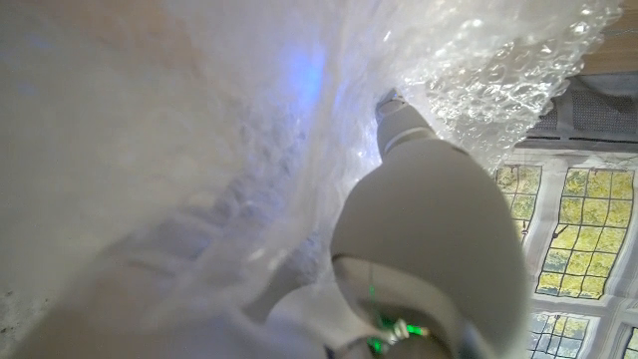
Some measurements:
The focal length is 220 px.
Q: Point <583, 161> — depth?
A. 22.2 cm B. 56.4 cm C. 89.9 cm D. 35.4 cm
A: B. 56.4 cm
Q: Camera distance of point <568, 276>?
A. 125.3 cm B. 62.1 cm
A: B. 62.1 cm
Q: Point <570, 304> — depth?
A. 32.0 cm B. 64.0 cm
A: B. 64.0 cm
